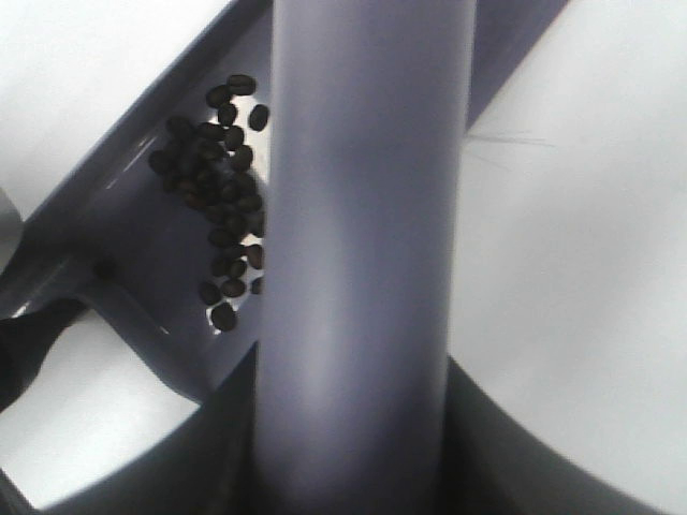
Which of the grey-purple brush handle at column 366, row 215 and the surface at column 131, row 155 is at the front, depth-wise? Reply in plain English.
The grey-purple brush handle at column 366, row 215 is the nearer one.
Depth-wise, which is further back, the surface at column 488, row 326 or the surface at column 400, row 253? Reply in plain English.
The surface at column 488, row 326 is deeper.
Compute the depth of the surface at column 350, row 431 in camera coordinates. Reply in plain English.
I'd say 7.9 cm.
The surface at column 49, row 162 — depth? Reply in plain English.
Maybe 25.3 cm.
